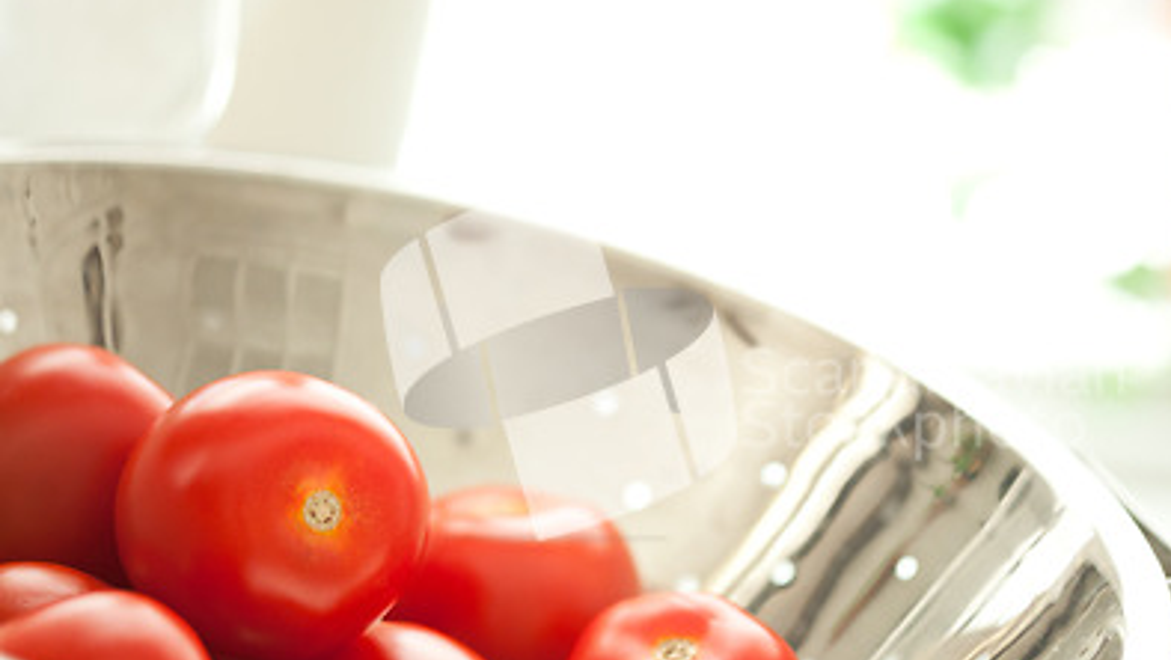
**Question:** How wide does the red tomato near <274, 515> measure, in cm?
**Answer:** about 6.1 cm

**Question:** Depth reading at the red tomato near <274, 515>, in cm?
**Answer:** about 50.4 cm

